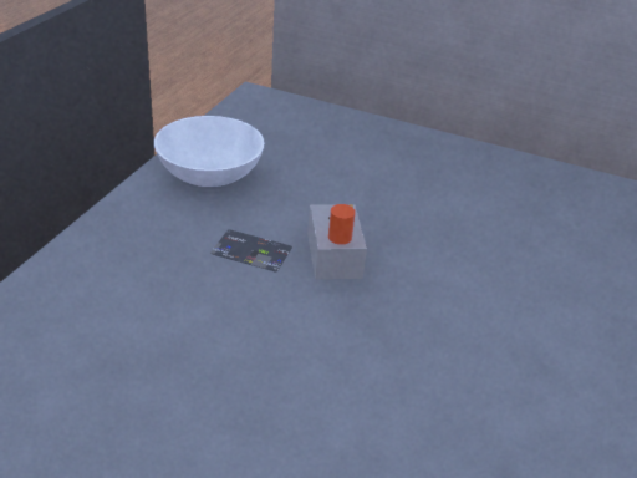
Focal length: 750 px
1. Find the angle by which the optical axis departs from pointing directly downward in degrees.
Approx. 53°
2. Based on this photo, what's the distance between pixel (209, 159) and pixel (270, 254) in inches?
Approx. 9 in
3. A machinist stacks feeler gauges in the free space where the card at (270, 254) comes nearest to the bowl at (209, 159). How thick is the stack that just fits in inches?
Approx. 3 in
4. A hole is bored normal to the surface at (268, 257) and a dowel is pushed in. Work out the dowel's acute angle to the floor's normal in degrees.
Approx. 0°
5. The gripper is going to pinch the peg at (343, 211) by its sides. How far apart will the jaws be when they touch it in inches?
Approx. 1 in
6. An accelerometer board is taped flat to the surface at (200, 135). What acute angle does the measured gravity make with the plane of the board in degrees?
Approx. 32°
